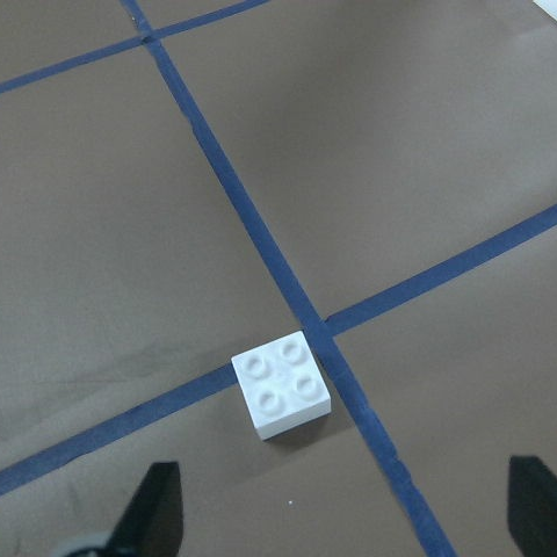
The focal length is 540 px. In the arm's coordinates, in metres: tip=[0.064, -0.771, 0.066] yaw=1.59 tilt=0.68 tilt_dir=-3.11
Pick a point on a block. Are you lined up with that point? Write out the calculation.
Block: pixel (284, 391)
Where the gripper would land if lowered straight down: (337, 511)
Error right in the picture ≈ -0.019 m
Error up in the picture ≈ 0.040 m
Picture right, in the arm's axes = (cos(yaw), sin(yaw)) = (cos(1.59), sin(1.59)) = (-0.019, 1.000)
Picture up, in the arm's axes = (-sin(yaw), cos(yaw)) = (-1.000, -0.019)
Move = error right * picture right + error up * picture up = -0.019 * (-0.019, 1.000) + 0.040 * (-1.000, -0.019) = (-0.040, -0.020) m
New position = tip + move = (0.064, -0.771) + (-0.040, -0.020) = (0.024, -0.791) m
Length of the move = sqrt((-0.040)^2 + (-0.020)^2) = 0.045 m
Lined up (within 0.02 m)? 0.045 >= 0.02, so no
